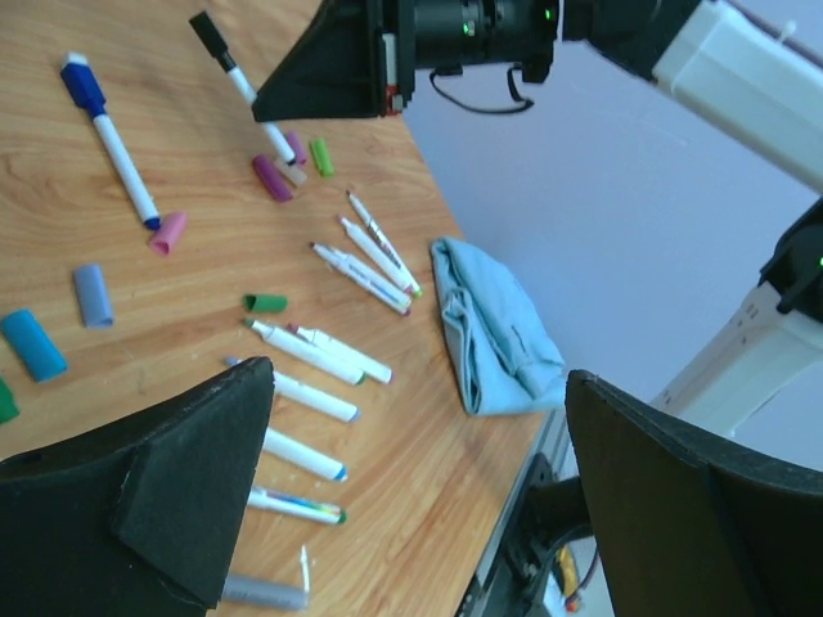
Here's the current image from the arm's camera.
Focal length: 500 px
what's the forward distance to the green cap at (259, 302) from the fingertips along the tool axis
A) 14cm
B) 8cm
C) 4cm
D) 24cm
A) 14cm
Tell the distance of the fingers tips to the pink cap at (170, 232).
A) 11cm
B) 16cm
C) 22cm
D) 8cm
C) 22cm
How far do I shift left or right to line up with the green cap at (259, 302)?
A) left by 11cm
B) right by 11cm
A) left by 11cm
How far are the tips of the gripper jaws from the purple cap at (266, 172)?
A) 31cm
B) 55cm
A) 31cm
